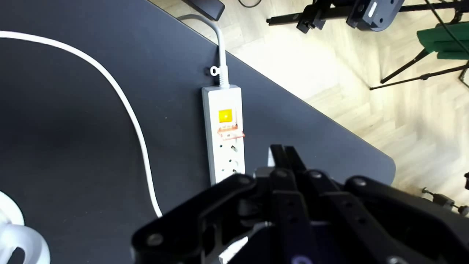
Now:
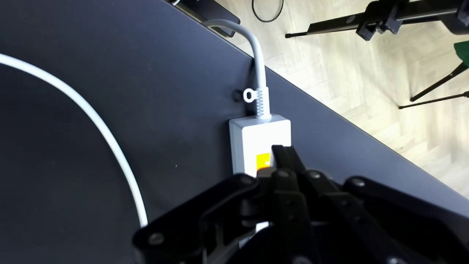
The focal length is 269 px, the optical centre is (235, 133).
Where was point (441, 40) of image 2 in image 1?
[410, 27]
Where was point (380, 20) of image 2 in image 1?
[311, 19]
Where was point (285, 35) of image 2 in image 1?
[266, 20]
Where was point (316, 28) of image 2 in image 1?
[274, 21]
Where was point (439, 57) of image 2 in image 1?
[408, 43]
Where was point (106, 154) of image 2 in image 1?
[119, 107]
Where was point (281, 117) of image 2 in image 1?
[236, 86]
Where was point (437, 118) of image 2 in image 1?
[405, 99]
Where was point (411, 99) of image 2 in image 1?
[381, 81]
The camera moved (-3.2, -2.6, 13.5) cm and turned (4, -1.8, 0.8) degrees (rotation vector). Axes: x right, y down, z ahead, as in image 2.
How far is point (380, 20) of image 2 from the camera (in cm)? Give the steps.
In image 1: (311, 19)
Lens distortion: small
Corrected for the turn = (311, 19) rotated by (-4, 1.8, -0.8) degrees = (317, 39)
Parallax in x = 317 - 380 = -63 px
Pixels from centre = 317 - 235 = 82 px
Depth = (focal length * move right - pixels from centre * move ahead) / parallax = (269 * (-3.2) - 82 * 13.5) / (-63) = (-860.8 - 1107) / (-63) = -1967.8 / (-63) = 31.2 cm
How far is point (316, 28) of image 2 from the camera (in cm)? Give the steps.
In image 1: (274, 21)
Lens distortion: small
Corrected for the turn = (274, 21) rotated by (-4, 1.8, -0.8) degrees = (280, 41)
Parallax in x = 280 - 316 = -36 px
Pixels from centre = 280 - 235 = 45 px
Depth = (focal length * move right - pixels from centre * move ahead) / parallax = (269 * (-3.2) - 45 * 13.5) / (-36) = (-860.8 - 607.5) / (-36) = -1468.3 / (-36) = 40.8 cm
